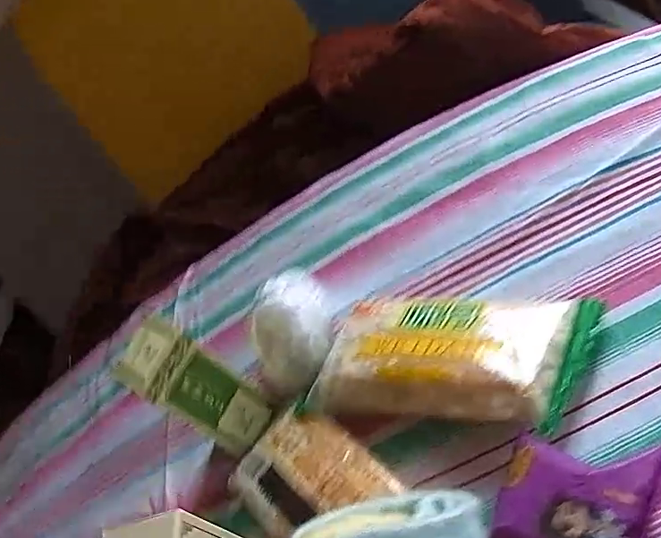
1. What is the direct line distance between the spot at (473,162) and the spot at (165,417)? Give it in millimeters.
227
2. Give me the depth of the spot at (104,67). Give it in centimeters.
80.0
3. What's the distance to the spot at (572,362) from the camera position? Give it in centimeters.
17.8
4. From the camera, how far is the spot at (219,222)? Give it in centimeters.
62.9
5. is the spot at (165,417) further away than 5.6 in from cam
Yes
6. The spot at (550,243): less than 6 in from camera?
No
